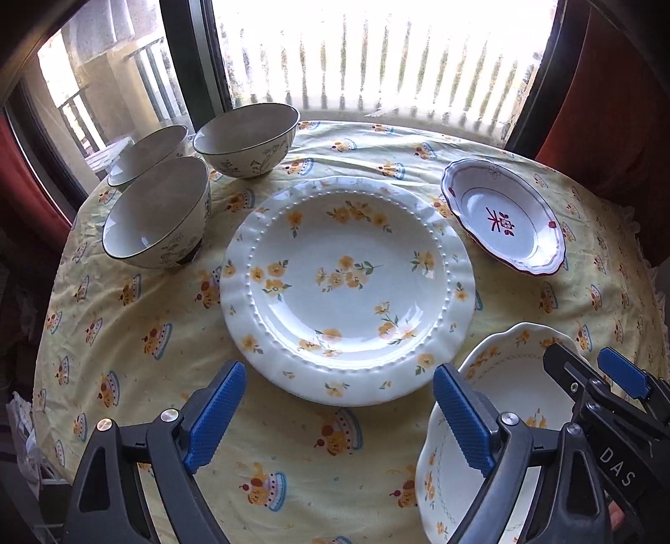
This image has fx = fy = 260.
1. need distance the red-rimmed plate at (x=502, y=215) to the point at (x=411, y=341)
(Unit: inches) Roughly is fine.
~9 in.
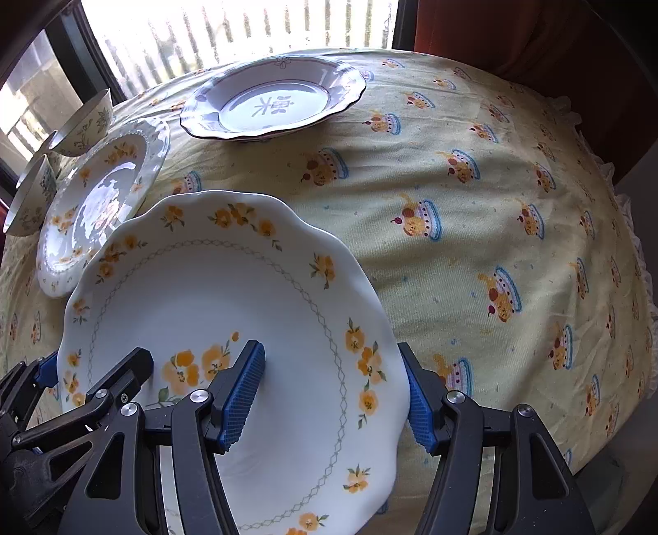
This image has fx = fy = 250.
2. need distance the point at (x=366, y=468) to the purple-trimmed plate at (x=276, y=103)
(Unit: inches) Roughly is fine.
~11 in.
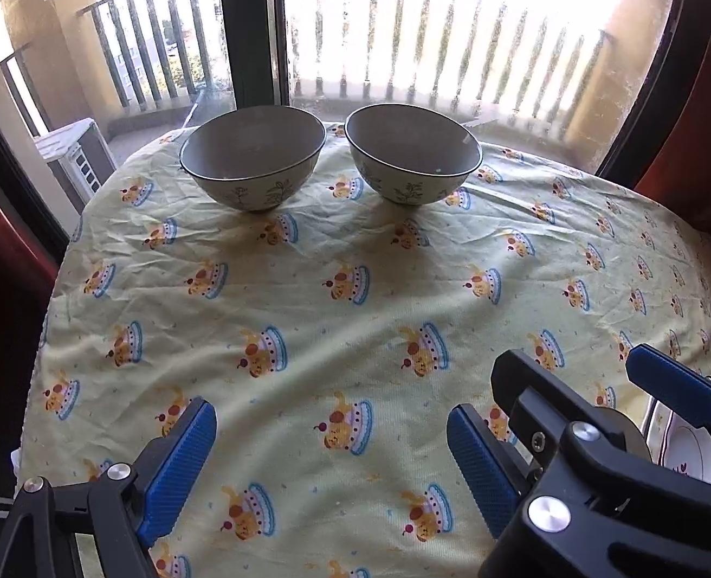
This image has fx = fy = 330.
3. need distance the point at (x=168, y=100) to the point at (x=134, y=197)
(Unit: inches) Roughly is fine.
~83 in.
